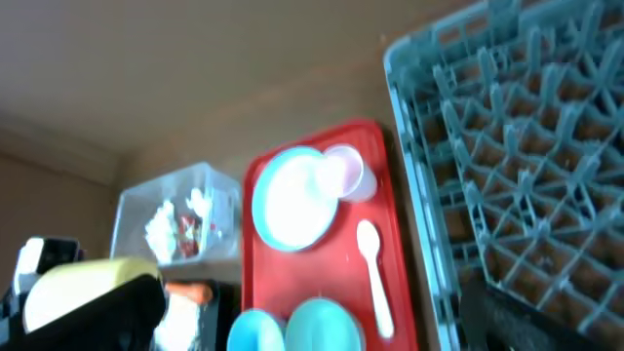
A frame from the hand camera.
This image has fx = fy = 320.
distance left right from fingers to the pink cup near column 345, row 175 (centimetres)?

right: 4.9

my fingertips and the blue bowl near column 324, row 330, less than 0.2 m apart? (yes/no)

No.

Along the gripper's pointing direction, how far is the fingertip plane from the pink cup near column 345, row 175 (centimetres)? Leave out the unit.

32.9

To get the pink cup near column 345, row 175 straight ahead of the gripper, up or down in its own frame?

down

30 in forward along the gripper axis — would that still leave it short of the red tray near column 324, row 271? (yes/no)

No.

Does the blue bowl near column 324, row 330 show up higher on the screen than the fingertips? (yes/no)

No.

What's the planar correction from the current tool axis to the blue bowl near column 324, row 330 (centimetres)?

right: 2.1, down: 33.1

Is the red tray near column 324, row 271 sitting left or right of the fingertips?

right

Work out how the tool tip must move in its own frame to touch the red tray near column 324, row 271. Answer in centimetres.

right: 2.2, down: 27.7, forward: 32.1

